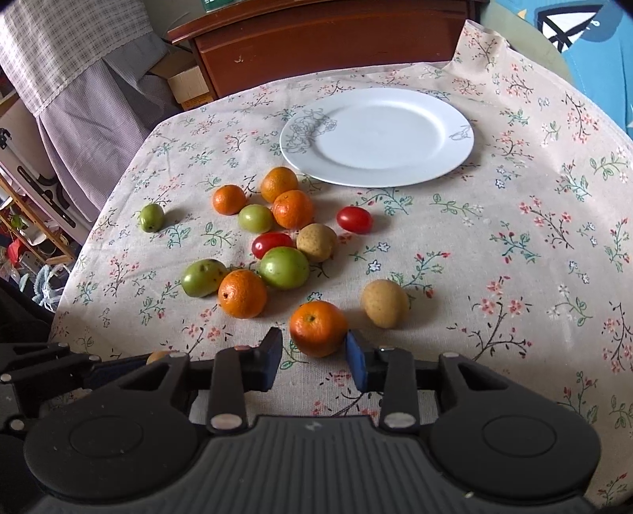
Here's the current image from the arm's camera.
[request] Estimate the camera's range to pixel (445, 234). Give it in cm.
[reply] 20.5 cm
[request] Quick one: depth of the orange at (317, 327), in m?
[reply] 0.159 m
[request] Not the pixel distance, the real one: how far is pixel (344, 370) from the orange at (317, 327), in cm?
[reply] 3.3 cm
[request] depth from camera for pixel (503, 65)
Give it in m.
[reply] 0.258 m
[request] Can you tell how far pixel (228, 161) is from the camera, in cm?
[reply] 32.2 cm
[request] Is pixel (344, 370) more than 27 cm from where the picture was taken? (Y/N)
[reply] N
